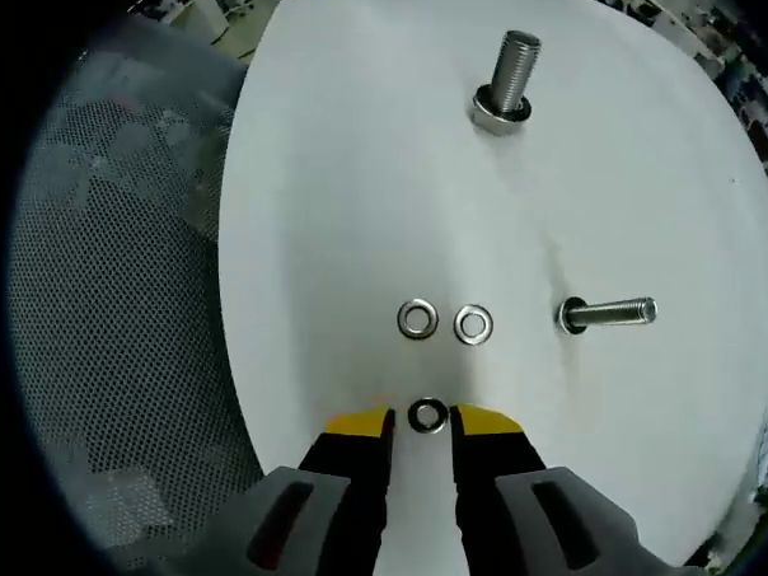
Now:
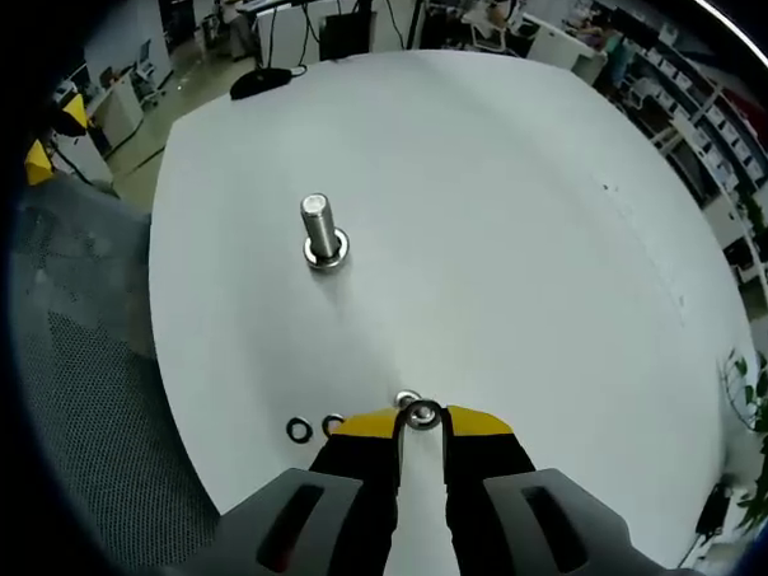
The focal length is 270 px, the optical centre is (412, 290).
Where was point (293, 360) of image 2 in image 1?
[436, 219]
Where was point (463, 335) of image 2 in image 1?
[631, 251]
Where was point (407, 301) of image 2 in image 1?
[583, 192]
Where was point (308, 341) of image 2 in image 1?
[462, 200]
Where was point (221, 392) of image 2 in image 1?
[310, 249]
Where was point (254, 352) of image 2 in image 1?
[378, 201]
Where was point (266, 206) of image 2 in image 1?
[412, 58]
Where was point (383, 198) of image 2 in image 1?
[552, 87]
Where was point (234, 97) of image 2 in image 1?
out of view
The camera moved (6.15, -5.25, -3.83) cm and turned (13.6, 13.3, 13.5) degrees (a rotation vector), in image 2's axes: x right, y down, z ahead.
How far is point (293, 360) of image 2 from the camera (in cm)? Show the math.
In image 1: (436, 219)
Lens distortion: too large to triangulate
Depth ≈ 17.6 cm
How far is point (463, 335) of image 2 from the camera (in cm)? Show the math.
In image 1: (631, 251)
Lens distortion: too large to triangulate
Depth ≈ 20.1 cm
